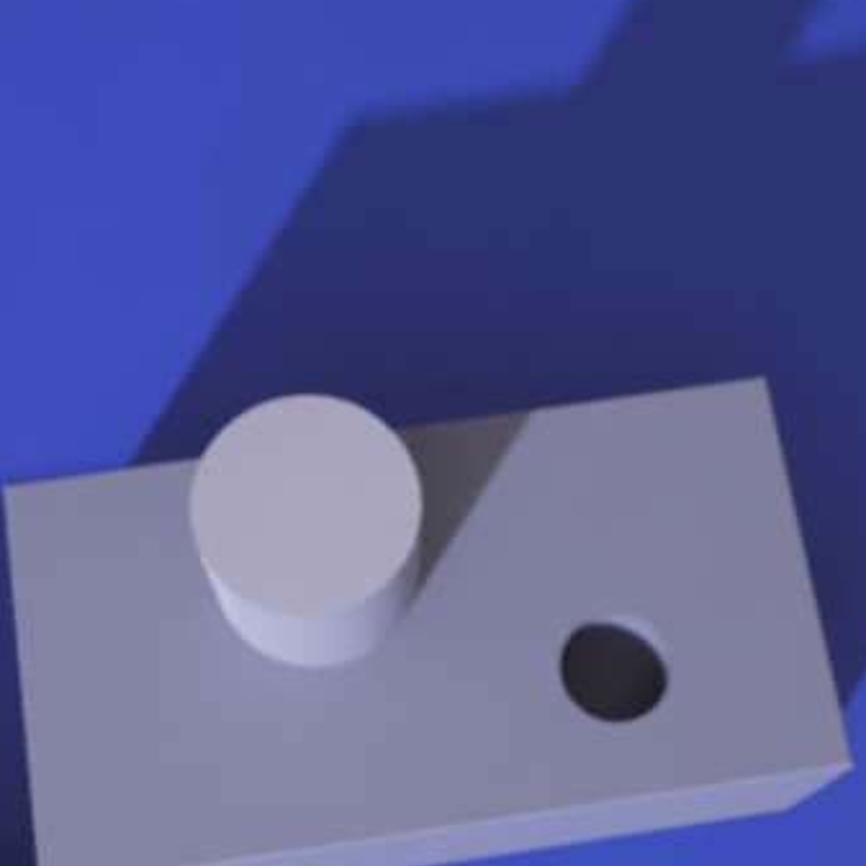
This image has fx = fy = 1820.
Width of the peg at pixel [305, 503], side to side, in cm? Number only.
3.6
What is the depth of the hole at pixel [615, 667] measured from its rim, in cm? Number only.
2.2
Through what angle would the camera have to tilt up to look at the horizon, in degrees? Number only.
71
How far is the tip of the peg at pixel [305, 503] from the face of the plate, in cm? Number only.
3.8
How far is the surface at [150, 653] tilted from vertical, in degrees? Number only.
90
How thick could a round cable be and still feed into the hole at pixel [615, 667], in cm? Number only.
1.9
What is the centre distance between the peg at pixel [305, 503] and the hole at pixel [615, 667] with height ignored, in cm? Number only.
5.5
